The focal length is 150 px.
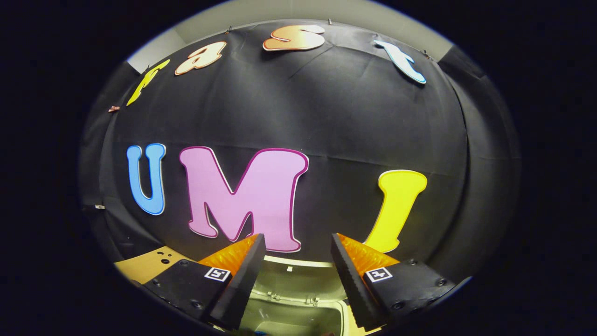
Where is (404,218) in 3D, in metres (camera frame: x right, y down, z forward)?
(0.273, 0.136, 0.302)

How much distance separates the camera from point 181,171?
1.061ft

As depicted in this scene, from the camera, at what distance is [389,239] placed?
31.6 cm

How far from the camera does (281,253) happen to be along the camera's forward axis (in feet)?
1.12

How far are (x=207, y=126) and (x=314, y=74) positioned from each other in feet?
0.99

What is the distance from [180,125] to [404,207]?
658mm

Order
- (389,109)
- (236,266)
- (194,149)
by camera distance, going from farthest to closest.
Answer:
(194,149) > (389,109) > (236,266)

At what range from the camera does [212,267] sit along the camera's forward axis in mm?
68

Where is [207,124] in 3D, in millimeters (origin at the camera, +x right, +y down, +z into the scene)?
(-226, -135, 306)

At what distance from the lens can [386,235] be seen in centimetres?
31.3

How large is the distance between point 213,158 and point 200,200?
138 mm

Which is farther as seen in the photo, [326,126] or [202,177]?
[202,177]

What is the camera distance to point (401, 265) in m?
0.06

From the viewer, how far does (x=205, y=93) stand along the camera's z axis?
302 millimetres

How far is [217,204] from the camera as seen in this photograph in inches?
12.89

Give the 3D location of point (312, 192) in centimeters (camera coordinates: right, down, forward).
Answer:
(2.9, 4.8, 30.5)

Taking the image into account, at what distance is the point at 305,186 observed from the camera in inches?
11.98

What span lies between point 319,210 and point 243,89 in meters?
0.37

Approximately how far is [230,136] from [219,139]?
0.03m

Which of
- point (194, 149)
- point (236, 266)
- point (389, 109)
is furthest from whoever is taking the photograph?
point (194, 149)

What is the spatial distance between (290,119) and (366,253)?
0.29 m

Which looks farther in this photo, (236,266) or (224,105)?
(224,105)
